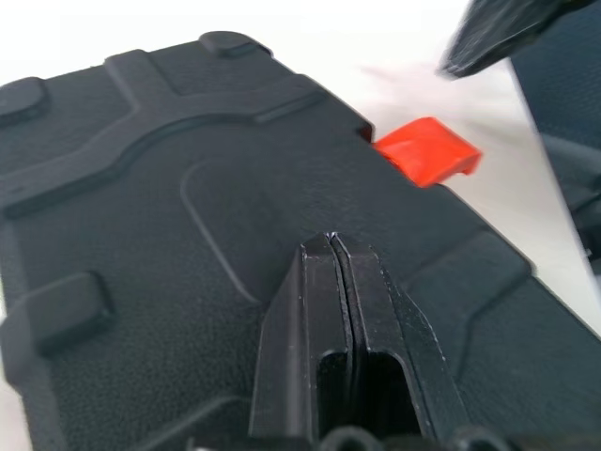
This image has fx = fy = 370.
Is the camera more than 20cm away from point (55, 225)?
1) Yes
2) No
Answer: 2
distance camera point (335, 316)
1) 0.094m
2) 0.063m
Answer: 2
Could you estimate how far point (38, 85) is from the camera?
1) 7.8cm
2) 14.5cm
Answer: 2
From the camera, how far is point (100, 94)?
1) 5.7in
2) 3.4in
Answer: 1
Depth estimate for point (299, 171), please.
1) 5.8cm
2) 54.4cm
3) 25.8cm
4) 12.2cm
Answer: 4
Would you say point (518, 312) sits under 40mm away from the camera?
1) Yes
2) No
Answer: 2
